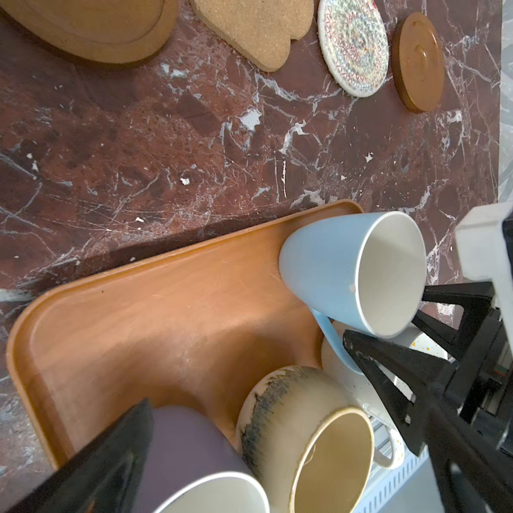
Check whether the light blue ceramic mug @ (327, 266) lies right of the TCP. Return a boolean.
true
Where is the flat orange-brown tray @ (127, 319) left-right relative to the gripper fingers, and how far? Measure in centimeters.
left 10.8 cm
Along the gripper's pointing direction, would the light blue ceramic mug @ (327, 266) lie beyond a 6 cm advance? Return a boolean.
true
how far is the flat orange-brown tray @ (127, 319) in front of gripper along the direction its pointing
Measure in centimeters.
9.9 cm
